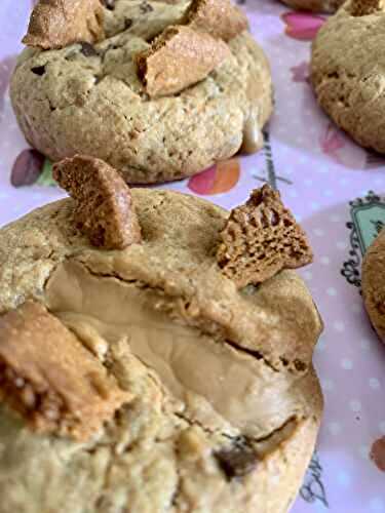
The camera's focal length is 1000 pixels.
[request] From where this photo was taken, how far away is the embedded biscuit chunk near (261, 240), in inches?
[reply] Roughly 9.7 inches.
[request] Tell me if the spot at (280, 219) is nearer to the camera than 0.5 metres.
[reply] Yes.
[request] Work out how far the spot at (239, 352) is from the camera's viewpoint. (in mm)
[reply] About 234 millimetres.
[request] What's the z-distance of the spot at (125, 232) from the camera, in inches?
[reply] Around 9.7 inches.
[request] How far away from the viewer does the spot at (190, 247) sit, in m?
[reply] Its depth is about 0.251 metres.
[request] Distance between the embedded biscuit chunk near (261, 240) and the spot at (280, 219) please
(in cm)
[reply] Somewhere around 0.7 centimetres.
